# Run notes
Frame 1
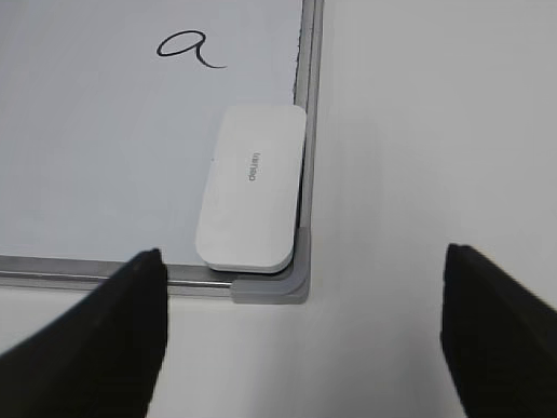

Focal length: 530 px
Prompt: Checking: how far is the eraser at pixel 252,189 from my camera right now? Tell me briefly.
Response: The eraser at pixel 252,189 sits about 347 millimetres away.

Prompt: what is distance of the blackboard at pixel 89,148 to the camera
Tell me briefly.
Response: That's 407 millimetres.

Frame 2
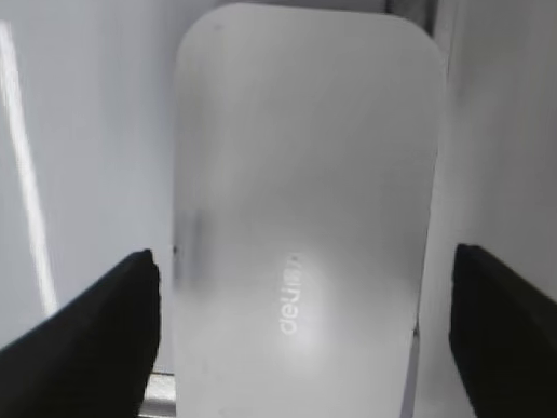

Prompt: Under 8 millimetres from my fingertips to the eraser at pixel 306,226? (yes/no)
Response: no

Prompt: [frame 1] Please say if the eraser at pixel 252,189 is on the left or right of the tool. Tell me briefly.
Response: Left, as far as I can tell.

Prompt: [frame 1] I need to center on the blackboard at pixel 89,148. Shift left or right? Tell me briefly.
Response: The answer is left.

